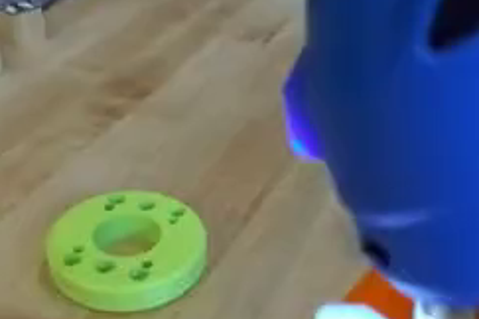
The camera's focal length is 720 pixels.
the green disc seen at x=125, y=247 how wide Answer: approx. 8.6 centimeters
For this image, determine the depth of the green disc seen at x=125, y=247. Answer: approx. 41.6 centimeters
